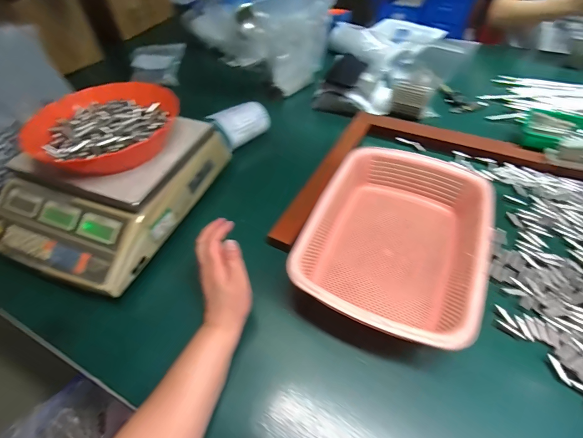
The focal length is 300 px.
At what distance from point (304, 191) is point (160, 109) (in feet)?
0.927

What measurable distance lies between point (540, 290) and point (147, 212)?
1.805 feet

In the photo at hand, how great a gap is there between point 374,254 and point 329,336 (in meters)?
0.140

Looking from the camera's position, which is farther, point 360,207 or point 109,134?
point 360,207

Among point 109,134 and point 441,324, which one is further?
point 109,134

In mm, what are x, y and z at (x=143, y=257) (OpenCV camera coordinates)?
(-212, 56, 435)

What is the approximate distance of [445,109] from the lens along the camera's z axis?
73.2 cm

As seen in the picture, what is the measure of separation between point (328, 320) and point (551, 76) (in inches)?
45.74

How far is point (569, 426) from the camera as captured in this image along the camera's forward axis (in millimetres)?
318

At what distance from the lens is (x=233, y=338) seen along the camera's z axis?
0.355m

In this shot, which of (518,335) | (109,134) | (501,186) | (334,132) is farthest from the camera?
(334,132)

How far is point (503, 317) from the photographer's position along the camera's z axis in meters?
0.390

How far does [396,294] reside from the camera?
1.389 feet

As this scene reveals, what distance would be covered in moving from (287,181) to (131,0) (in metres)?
0.873

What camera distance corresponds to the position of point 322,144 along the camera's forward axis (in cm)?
79.4

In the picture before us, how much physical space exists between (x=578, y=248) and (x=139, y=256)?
0.641 meters

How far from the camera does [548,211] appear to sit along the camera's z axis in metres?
0.504

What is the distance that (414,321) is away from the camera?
39.1cm

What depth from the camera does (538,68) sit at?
1018 mm

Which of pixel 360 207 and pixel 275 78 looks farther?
pixel 275 78

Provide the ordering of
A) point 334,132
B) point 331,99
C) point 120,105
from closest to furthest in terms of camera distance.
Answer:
point 120,105
point 331,99
point 334,132

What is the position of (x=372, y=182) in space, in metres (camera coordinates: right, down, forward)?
(0.137, -0.061, 0.513)

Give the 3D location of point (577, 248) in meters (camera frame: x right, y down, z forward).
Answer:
(0.426, 0.044, 0.452)
